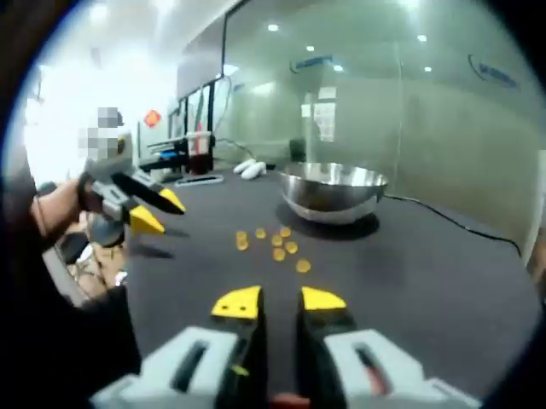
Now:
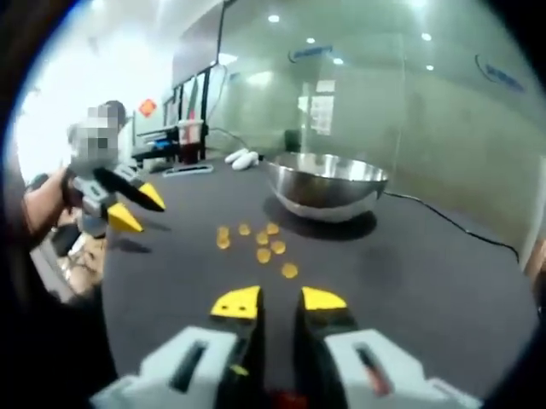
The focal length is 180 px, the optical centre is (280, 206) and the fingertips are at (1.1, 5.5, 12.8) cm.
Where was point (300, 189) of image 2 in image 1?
[309, 196]
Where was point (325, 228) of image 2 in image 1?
[332, 230]
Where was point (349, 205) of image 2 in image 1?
[352, 209]
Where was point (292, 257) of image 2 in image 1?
[304, 256]
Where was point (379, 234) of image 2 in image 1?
[381, 235]
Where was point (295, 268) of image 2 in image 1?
[308, 264]
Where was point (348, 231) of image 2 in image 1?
[353, 232]
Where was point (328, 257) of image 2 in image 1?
[335, 255]
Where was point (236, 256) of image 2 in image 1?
[254, 256]
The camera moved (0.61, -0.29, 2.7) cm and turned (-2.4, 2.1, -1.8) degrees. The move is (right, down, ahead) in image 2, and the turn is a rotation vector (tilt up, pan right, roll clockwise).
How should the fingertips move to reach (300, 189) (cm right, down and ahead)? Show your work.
In image 1: (309, 196)
Lens distortion: small
Without the rotation = (309, 196) rotated by (2.4, -2.1, 1.8) degrees = (303, 189)
Shift in x = 303 − 300 = 3 px, too small to triangulate
Depth by eye ≈ 21.0 cm
Right of the camera = (x − centre x) × depth / focal length = (300 − 280) × 21.0 / 180 = 2.3 cm
Down from the camera = (y − centre y) × depth / focal length = (189 − 206) × 21.0 / 180 = -2.0 cm
From the fingertips = (right, down, depth) − fingertips = (2.3, -2.0, 21.0) − (1.1, 5.5, 12.8) = (1.2, -7.5, 8.2) cm
Between the fingers? no
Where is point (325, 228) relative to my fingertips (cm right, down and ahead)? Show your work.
In image 1: (332, 230)
Lens distortion: small
Without the rotation = (332, 230) rotated by (2.4, -2.1, 1.8) degrees = (324, 224)
Shift in y = 224 − 228 = -4 px, too small to triangulate
Depth by eye ≈ 26.5 cm
Right of the camera ≈ 6.8 cm
Down from the camera ≈ 3.4 cm
From the fingertips = (right, down, depth) − fingertips = (6.8, 3.4, 26.5) − (1.1, 5.5, 12.8) = (5.7, -2.1, 13.7) cm
Between the fingers? no
